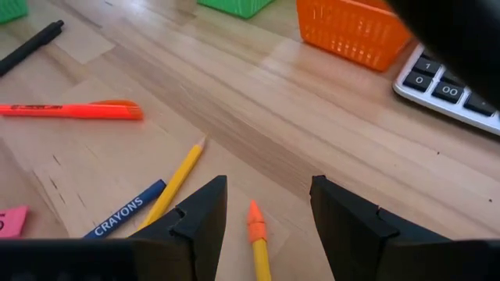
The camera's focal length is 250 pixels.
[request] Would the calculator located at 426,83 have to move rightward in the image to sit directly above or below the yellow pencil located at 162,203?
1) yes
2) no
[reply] 2
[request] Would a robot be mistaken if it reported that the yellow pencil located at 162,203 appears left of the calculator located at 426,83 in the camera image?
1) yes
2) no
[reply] 2
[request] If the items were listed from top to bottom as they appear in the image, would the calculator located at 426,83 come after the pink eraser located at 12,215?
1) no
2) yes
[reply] 1
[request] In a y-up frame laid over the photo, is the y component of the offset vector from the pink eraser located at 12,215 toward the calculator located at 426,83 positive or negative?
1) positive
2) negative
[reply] 1
